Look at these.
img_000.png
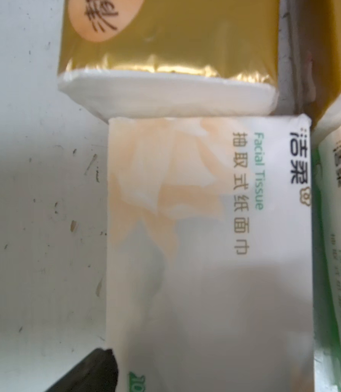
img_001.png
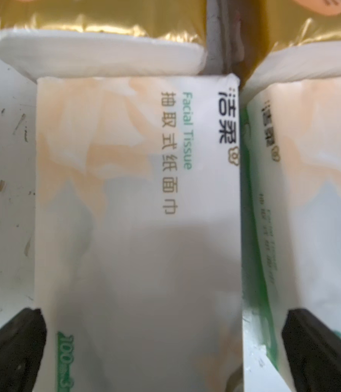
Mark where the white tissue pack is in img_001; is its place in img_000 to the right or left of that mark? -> right
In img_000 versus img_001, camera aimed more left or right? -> left
